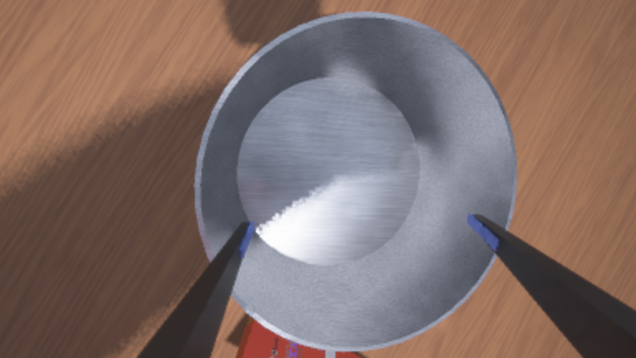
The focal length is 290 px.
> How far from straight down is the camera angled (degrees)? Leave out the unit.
14
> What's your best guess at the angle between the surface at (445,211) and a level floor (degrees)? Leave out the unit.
80
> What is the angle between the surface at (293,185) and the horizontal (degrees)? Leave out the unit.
0
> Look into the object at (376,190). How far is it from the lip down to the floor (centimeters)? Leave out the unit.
8
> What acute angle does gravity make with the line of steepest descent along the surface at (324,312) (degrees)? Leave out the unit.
8
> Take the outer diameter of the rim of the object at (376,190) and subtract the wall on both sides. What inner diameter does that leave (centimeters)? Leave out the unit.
18
